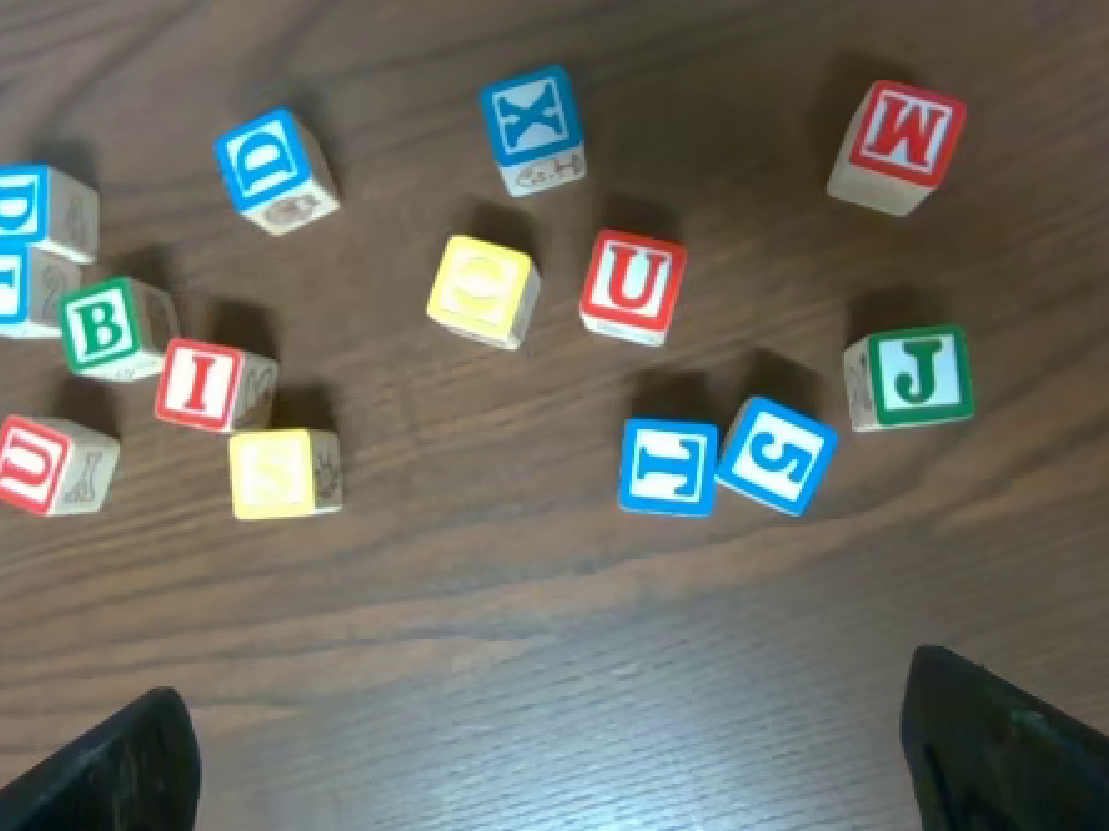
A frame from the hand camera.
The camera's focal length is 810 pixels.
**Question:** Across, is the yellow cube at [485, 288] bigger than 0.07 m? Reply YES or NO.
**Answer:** NO

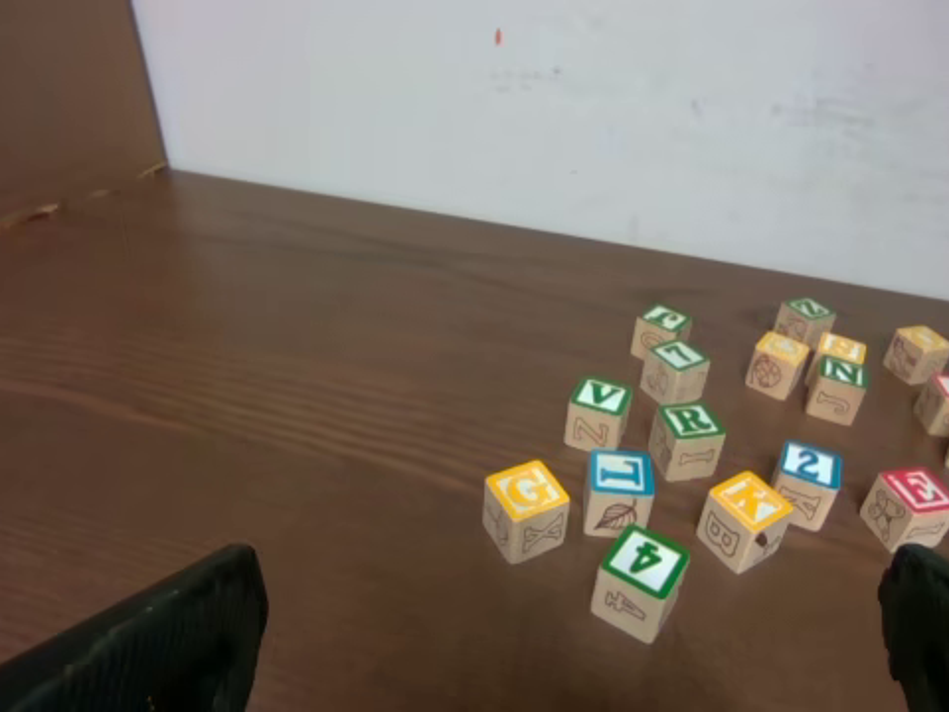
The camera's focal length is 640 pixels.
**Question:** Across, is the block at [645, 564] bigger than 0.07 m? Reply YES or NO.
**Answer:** NO

